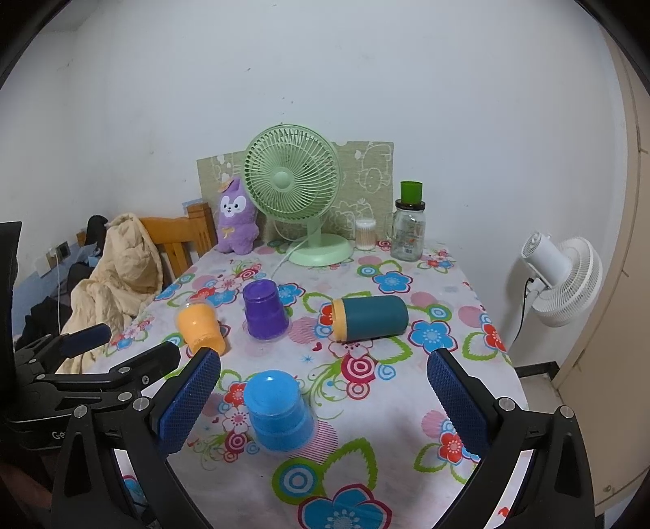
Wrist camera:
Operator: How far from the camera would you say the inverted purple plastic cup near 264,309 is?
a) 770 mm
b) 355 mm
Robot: b
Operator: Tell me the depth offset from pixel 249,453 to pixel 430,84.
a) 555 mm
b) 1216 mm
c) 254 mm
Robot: c
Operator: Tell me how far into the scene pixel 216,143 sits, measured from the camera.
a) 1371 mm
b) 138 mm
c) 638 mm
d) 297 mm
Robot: c
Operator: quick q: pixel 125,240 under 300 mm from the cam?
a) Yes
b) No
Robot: b
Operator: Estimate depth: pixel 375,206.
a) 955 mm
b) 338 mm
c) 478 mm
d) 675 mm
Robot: d
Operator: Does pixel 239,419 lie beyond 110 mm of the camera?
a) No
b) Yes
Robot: b
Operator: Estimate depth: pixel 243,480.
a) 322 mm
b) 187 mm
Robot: b
